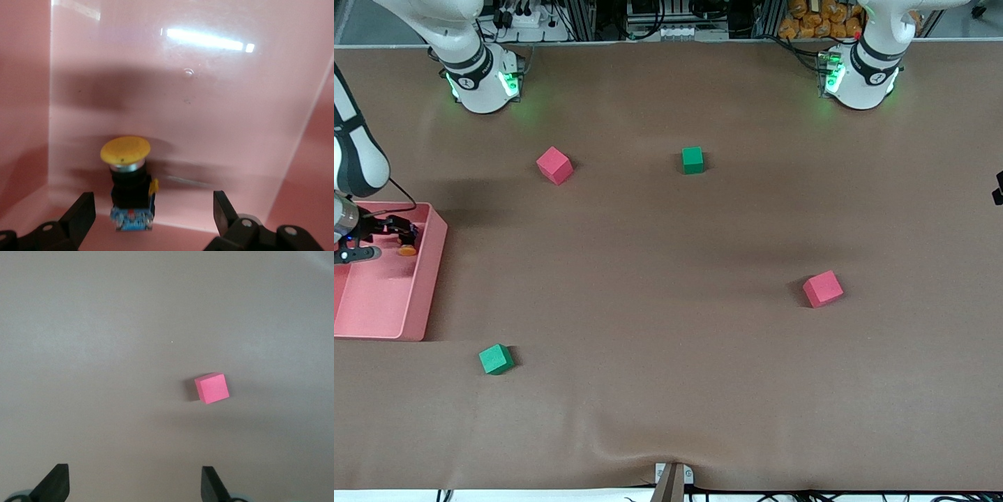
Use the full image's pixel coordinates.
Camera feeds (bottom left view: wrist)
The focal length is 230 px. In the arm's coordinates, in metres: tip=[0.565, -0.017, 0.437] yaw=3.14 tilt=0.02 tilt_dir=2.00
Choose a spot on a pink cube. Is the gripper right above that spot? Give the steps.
Pink cube: at (212, 387)
Where the gripper would land: (144, 399)
Gap right in the picture: about 0.165 m
Gap up in the picture: about 0.031 m
Picture right, in the arm's axes = (cos(yaw), sin(yaw)) = (cos(3.14), sin(3.14)) = (-1.000, 0.002)
Picture up, in the arm's axes = (-sin(yaw), cos(yaw)) = (-0.002, -1.000)
Move = gap right * picture right + gap up * picture up = 0.165 * (-1.000, 0.002) + 0.031 * (-0.002, -1.000) = (-0.165, -0.031) m
New position = tip + move = (0.565, -0.017) + (-0.165, -0.031) = (0.400, -0.048) m
Length of the move = sqrt((-0.165)^2 + (-0.031)^2) = 0.168 m
Lined up (within 0.02 m)? 0.168 >= 0.02, so no
